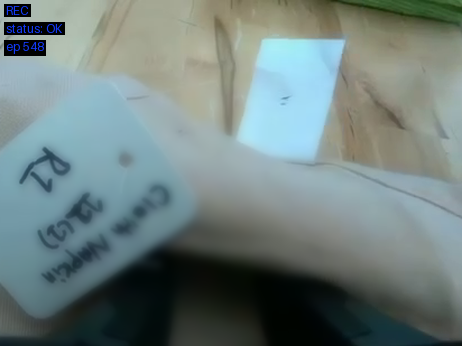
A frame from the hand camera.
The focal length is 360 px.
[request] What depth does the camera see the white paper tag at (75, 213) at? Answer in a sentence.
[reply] The camera sees the white paper tag at (75, 213) at a depth of 8.8 centimetres.
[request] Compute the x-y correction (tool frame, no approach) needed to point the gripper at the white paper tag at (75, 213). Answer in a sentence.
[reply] For the TCP to aim directly at the white paper tag at (75, 213), the required in-plane correction is 3.6 centimetres to the left and 2.3 centimetres up.
